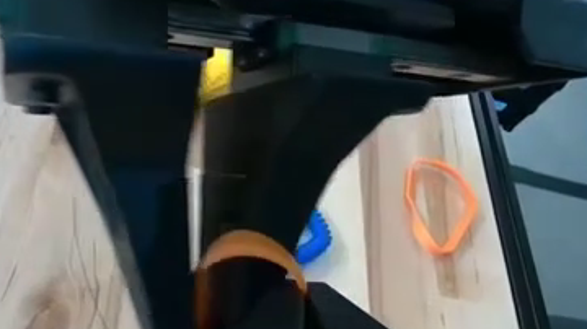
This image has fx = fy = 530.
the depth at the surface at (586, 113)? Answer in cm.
216.7 centimeters.

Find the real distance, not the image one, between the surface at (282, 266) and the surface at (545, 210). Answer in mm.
1832 millimeters.

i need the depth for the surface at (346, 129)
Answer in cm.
10.5 centimeters.

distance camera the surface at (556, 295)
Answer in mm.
1545 millimeters.

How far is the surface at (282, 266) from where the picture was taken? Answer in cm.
10.5 centimeters.

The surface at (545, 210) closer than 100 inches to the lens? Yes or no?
Yes.

